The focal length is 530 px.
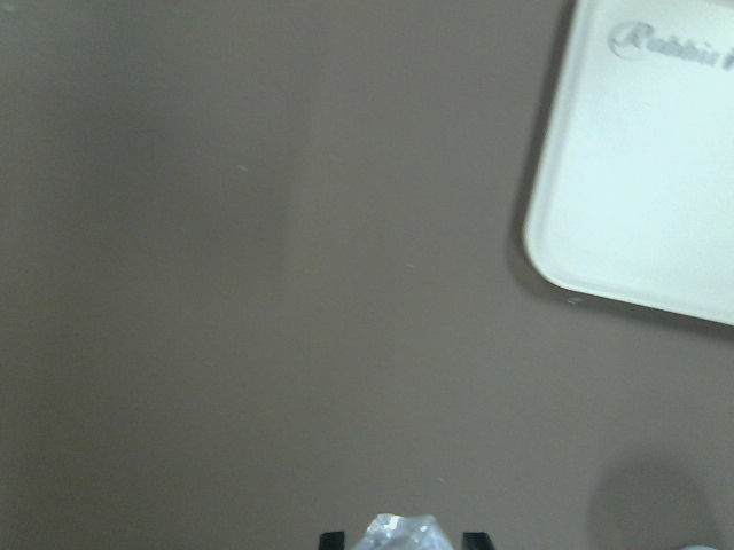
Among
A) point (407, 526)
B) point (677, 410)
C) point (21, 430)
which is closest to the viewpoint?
point (407, 526)

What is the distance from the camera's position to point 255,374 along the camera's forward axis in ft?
1.02

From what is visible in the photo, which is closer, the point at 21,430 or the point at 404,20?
the point at 21,430

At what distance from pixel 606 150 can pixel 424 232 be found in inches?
4.99

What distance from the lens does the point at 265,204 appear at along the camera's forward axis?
320mm

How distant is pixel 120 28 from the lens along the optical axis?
0.32m

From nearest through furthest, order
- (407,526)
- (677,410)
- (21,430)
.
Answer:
(407,526) → (21,430) → (677,410)

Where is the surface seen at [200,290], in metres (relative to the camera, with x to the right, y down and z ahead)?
(-0.098, 0.007, 0.313)

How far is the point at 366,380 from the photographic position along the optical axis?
0.32 m

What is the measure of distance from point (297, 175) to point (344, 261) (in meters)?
0.06

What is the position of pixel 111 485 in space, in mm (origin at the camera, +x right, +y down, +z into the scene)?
(-145, 117, 301)

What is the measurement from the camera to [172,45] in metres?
0.32

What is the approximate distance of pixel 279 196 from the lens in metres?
0.32

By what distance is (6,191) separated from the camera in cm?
31.1

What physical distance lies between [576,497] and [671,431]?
0.236ft

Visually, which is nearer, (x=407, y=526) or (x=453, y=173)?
(x=407, y=526)

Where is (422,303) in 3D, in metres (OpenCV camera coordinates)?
(0.033, 0.015, 0.321)

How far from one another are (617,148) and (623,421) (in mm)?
169

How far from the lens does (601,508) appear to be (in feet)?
1.04

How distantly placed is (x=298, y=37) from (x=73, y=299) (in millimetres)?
207

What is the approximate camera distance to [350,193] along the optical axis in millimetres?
323

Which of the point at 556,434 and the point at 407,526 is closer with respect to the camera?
the point at 407,526

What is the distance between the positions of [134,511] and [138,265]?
14.0cm
